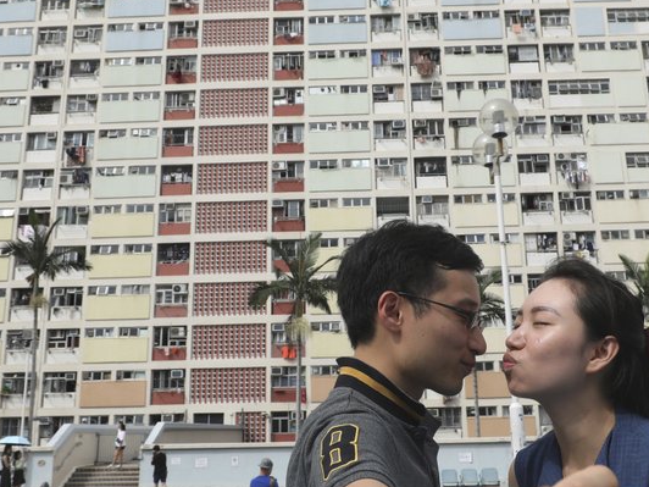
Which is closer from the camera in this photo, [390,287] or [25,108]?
[390,287]

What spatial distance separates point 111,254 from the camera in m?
41.2

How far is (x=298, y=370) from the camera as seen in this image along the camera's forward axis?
33028mm

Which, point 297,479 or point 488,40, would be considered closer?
point 297,479

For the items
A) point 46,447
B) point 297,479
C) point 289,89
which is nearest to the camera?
point 297,479

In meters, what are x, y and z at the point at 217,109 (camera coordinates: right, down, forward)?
(-7.21, -8.96, 44.44)

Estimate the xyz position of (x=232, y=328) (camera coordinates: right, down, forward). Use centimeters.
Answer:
(-567, 528, 3960)

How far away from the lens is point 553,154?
142 ft

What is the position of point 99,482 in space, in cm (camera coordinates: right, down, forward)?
(-1003, 1066, 2822)

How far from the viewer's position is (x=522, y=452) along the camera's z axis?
2.57 meters

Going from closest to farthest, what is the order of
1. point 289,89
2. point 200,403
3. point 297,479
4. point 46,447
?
point 297,479 < point 46,447 < point 200,403 < point 289,89

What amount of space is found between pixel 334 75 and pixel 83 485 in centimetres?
2999

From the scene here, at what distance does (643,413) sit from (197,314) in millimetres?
38881

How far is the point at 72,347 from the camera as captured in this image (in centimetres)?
3929

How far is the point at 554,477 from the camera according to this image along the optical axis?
91.2 inches

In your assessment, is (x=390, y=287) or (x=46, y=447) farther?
(x=46, y=447)

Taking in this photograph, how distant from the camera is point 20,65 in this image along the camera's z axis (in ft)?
149

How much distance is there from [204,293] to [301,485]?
39.3m

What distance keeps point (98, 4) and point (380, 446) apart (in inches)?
2008

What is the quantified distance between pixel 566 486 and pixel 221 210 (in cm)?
4216

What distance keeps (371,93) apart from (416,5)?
291 inches

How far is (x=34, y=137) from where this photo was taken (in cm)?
4402

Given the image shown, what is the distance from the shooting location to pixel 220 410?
1486 inches
